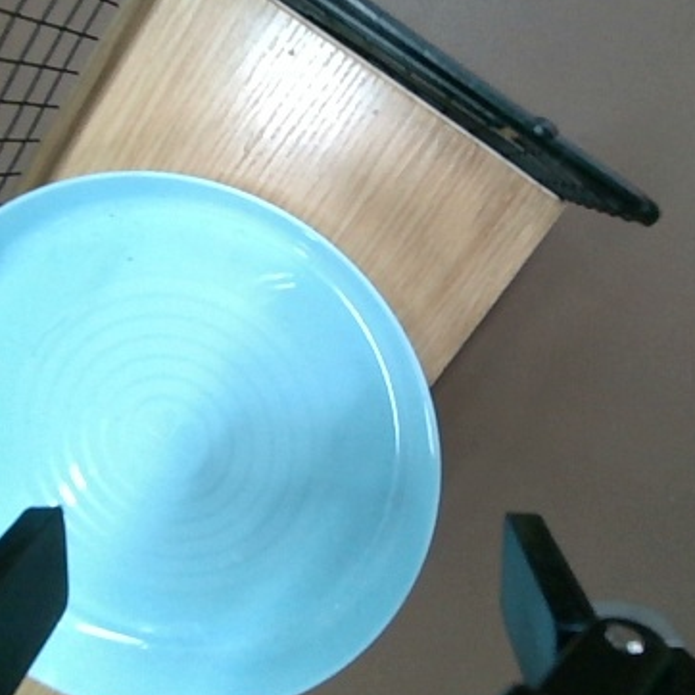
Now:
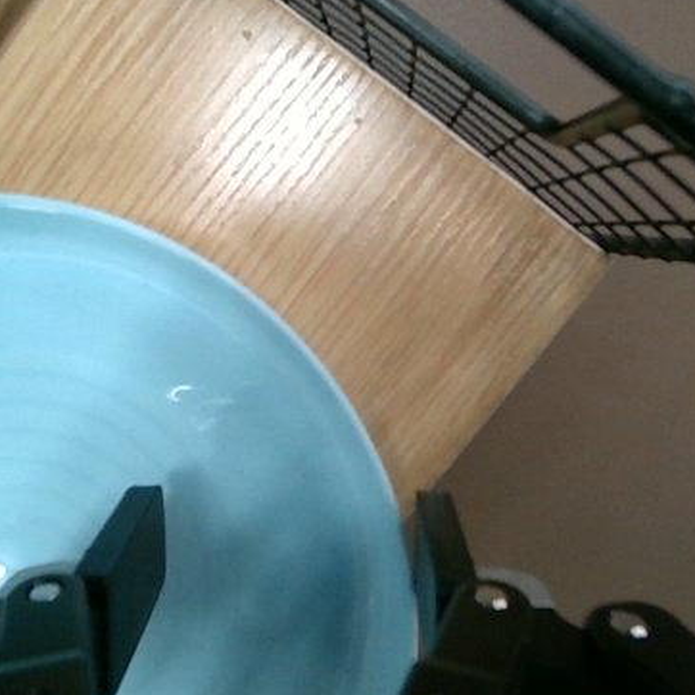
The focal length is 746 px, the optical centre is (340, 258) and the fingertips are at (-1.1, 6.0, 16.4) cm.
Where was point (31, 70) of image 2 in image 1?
[137, 86]
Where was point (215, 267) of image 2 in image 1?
[284, 219]
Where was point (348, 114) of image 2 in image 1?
[367, 107]
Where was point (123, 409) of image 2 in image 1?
[228, 318]
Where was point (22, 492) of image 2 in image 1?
[160, 378]
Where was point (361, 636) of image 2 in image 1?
[396, 472]
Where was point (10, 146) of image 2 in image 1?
[127, 141]
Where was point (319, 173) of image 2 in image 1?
[350, 150]
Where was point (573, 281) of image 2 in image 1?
[537, 221]
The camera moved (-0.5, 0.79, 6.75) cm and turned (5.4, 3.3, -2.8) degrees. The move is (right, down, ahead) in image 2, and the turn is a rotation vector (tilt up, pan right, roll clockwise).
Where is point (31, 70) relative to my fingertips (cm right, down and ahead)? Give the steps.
Same point in image 1: (137, 86)
Lens distortion: small
With the camera's turn undone = (137, 86) rotated by (-5.4, -3.3, 2.8) degrees = (101, 146)
Disparity in y = 146 - 70 = 76 px
Pixels from centre = 146 - 258 = -112 px
Depth = (focal length * move down - pixels from centre * move ahead) / disparity = (746 * 0.79 - (-112) * 6.75) / 76 = (589.34 - (-756)) / 76 = 1345.34 / 76 = 17.7 cm
Right of the camera = (x - centre x) * depth / focal length = (31 - 340) * 17.7 / 746 = -7.3 cm
Down from the camera = (y - centre y) * depth / focal length = (70 - 258) * 17.7 / 746 = -4.5 cm
Offset = (right, down, depth) - fingertips = (-7.3, -4.5, 17.7) - (-1.1, 6.0, 16.4) = (-6.2, -10.5, 1.3) cm
Between the fingers? no
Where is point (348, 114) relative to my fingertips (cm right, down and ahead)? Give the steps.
Same point in image 1: (367, 107)
Lens distortion: small
With the camera's turn undone = (367, 107) rotated by (-5.4, -3.3, 2.8) degrees = (329, 180)
Disparity in y = 180 - 114 = 66 px
Pixels from centre = 180 - 258 = -78 px
Depth = (focal length * move down - pixels from centre * move ahead) / disparity = (746 * 0.79 - (-78) * 6.75) / 66 = (589.34 - (-526.5)) / 66 = 1115.84 / 66 = 16.9 cm
Right of the camera = (x - centre x) * depth / focal length = (348 - 340) * 16.9 / 746 = 0.2 cm
Down from the camera = (y - centre y) * depth / focal length = (114 - 258) * 16.9 / 746 = -3.3 cm
Offset = (right, down, depth) - fingertips = (0.2, -3.3, 16.9) - (-1.1, 6.0, 16.4) = (1.3, -9.3, 0.5) cm
Between the fingers? no
